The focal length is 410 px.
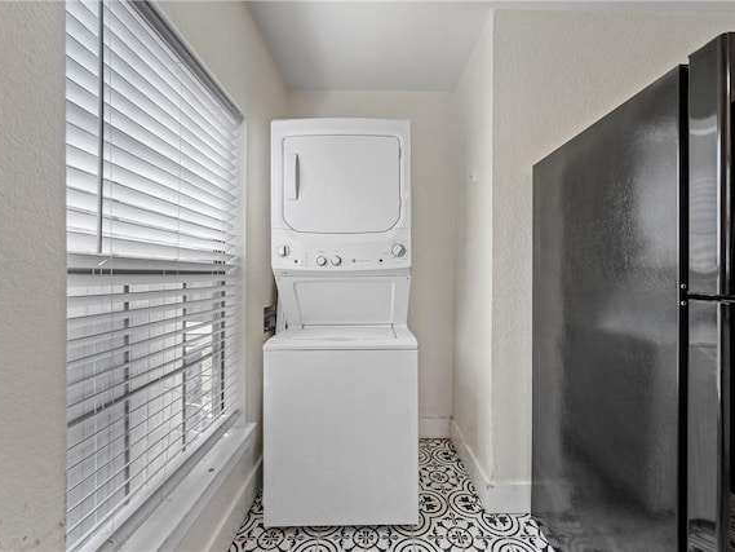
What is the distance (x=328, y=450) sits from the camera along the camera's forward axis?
1824 millimetres

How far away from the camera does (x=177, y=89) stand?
1.44 metres

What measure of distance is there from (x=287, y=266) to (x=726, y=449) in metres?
1.74

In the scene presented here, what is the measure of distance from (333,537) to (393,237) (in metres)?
1.40

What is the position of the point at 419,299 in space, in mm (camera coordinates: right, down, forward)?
(367, 165, 2917)

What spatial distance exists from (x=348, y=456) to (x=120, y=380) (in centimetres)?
102

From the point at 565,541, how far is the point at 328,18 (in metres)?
2.56

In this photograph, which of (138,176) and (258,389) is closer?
(138,176)

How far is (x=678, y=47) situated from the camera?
6.48 feet

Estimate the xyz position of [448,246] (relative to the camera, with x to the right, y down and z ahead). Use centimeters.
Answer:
(58, -21, 290)

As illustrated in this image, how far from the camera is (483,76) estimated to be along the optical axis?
211 cm

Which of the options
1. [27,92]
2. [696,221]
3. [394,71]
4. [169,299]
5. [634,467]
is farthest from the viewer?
[394,71]

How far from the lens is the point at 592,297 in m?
1.42

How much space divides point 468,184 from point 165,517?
7.03ft

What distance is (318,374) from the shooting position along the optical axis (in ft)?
6.00

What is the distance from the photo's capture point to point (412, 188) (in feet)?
9.58

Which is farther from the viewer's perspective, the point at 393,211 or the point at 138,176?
the point at 393,211

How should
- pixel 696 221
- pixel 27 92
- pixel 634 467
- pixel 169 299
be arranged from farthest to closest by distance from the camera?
1. pixel 169 299
2. pixel 634 467
3. pixel 696 221
4. pixel 27 92

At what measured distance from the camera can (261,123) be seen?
2245mm

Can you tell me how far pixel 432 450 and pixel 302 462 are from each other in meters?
1.16

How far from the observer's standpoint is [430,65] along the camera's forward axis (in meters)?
2.52

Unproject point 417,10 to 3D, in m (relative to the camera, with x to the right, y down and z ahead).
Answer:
(0.25, -1.28, 2.00)

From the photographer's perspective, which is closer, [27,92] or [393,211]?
[27,92]
